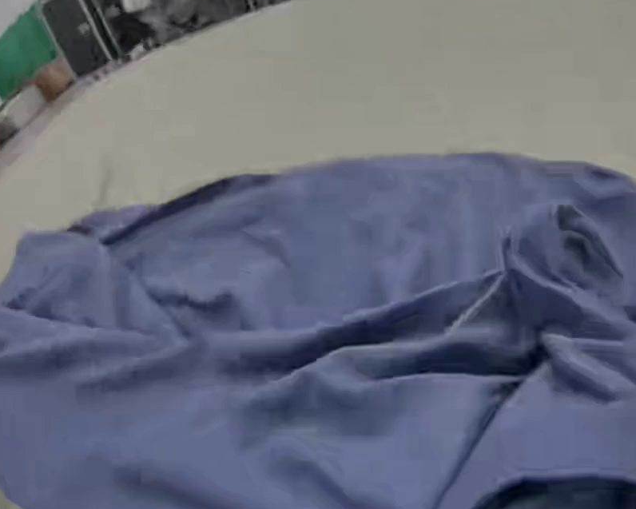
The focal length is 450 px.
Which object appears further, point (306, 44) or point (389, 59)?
point (306, 44)

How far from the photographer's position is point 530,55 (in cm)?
44.7

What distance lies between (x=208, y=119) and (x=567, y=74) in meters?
0.441

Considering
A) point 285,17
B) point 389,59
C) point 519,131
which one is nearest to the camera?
point 519,131

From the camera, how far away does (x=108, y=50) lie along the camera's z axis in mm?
4742

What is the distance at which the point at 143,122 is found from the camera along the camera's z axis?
0.741 meters

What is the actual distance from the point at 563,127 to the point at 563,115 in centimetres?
2.1

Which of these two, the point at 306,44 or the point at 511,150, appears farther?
the point at 306,44

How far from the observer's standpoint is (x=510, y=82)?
407mm

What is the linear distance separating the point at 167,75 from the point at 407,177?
0.824 metres

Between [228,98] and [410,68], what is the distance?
0.268 m

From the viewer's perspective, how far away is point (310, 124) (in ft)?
1.543

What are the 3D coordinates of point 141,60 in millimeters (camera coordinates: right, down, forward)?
(-607, -651, 1404)

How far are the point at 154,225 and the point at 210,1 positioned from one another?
396.2 cm

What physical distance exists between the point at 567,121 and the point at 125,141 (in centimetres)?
64.0

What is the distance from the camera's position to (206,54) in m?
0.958

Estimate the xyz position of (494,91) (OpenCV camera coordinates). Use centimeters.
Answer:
(15.8, -16.3, 40.2)

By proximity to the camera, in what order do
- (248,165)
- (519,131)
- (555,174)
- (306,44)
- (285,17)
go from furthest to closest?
(285,17) > (306,44) > (248,165) > (519,131) > (555,174)

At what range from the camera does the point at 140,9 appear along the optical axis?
3.322 m

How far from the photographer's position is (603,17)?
0.501 meters

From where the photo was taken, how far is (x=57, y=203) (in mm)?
664

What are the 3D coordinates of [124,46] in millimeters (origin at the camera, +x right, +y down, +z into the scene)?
(-2364, -2479, 4892)

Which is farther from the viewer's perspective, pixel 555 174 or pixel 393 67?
pixel 393 67
